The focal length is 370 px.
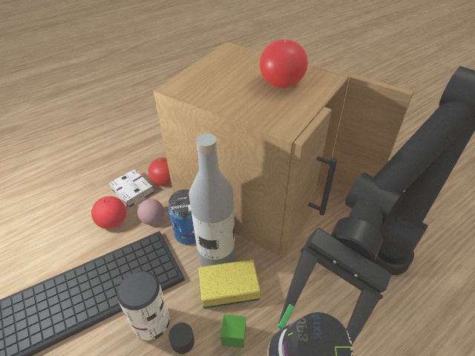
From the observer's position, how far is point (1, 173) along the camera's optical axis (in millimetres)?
943

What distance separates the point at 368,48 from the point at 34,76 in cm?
123.0

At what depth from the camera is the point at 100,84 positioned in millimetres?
1249

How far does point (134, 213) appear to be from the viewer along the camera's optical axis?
84.2cm

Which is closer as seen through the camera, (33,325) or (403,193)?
(403,193)

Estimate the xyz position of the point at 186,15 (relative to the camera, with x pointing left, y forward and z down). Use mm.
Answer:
(230, 1672, -734)

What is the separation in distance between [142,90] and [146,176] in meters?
0.421

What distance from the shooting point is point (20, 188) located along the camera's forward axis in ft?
2.961

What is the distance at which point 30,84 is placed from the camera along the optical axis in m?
1.259

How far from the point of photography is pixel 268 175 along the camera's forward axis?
0.621 m

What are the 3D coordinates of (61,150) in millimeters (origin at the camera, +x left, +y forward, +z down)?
(480, 1006, -76)

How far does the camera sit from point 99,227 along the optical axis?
0.814 m

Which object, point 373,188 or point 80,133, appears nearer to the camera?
point 373,188

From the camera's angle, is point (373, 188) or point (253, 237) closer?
point (373, 188)

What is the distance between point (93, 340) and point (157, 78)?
2.919 ft

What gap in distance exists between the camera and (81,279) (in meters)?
0.703

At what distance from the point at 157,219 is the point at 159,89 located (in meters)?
0.281
